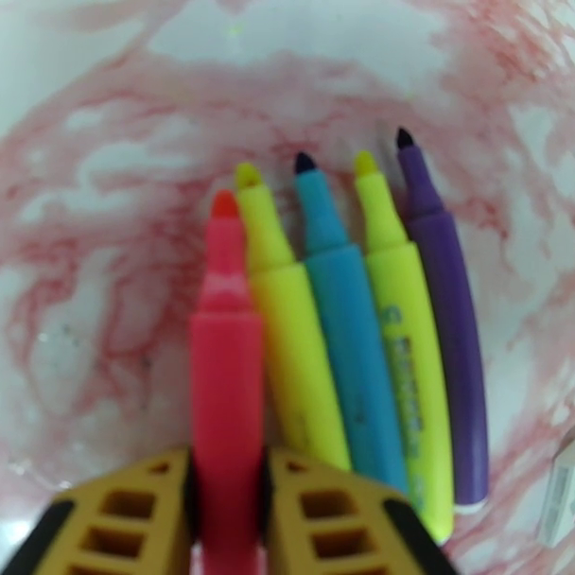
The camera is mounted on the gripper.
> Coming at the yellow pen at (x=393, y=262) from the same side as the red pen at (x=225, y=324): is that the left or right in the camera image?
left
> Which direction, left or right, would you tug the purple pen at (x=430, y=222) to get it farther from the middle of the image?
right
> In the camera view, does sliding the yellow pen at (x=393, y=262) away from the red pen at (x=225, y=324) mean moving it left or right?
right
